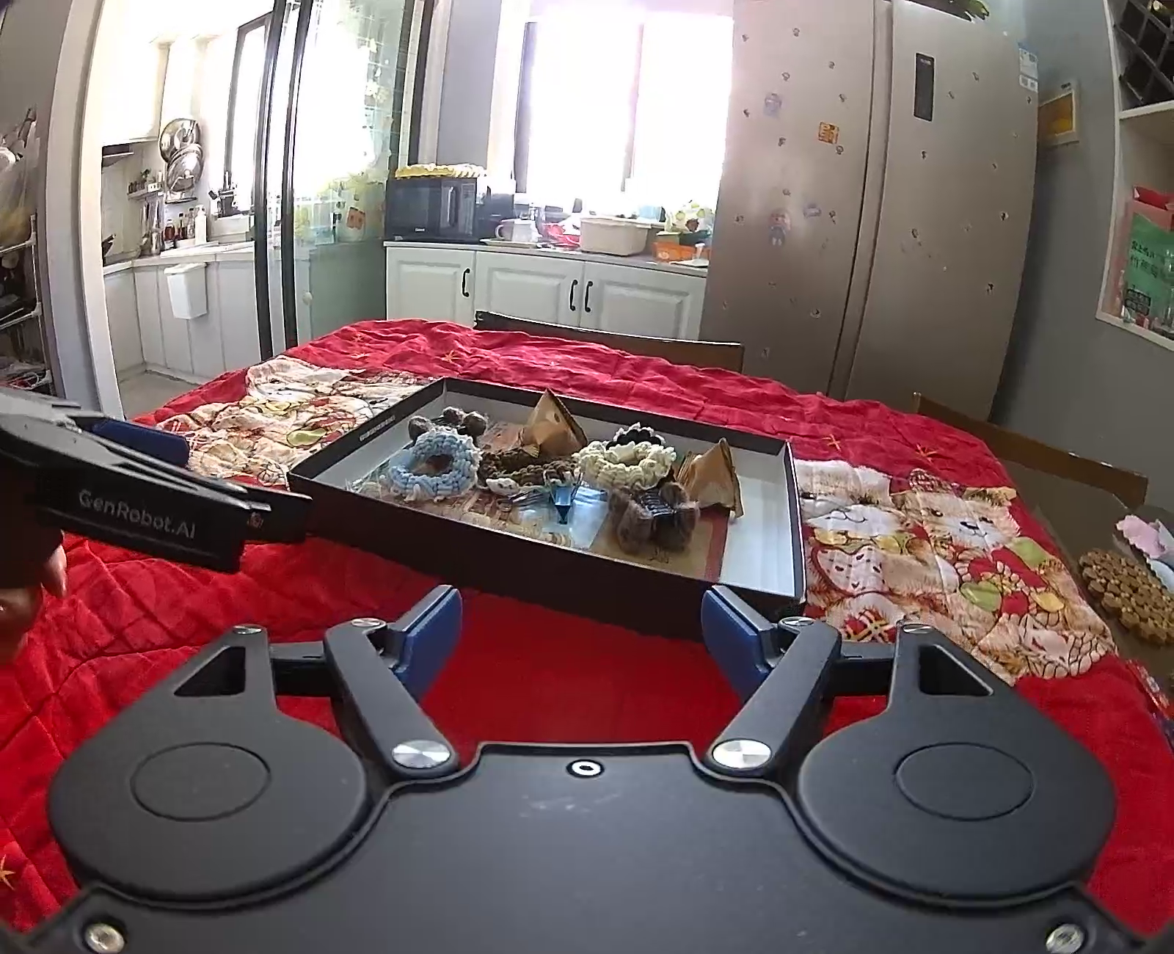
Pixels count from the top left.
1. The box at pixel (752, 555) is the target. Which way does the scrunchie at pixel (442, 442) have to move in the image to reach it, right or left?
Right
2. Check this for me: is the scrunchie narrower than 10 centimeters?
Yes
